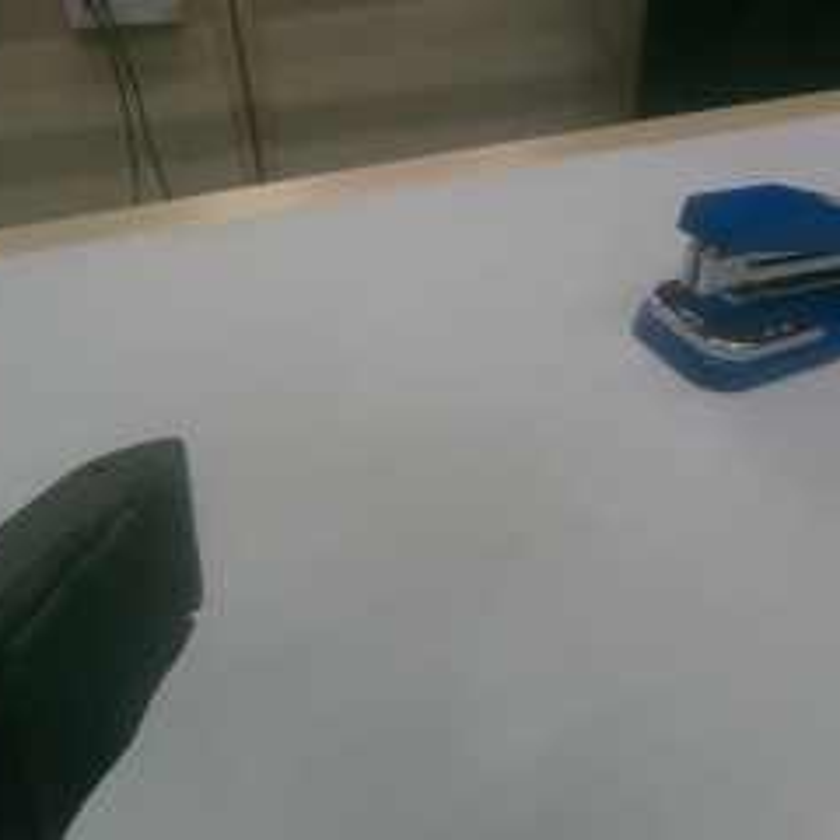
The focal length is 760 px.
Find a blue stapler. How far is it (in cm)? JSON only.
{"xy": [813, 278], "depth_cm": 28.2}
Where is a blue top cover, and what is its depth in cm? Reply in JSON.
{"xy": [771, 218], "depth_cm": 25.4}
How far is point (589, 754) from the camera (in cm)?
16.5
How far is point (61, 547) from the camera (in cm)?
6.6
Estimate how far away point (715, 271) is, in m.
0.265
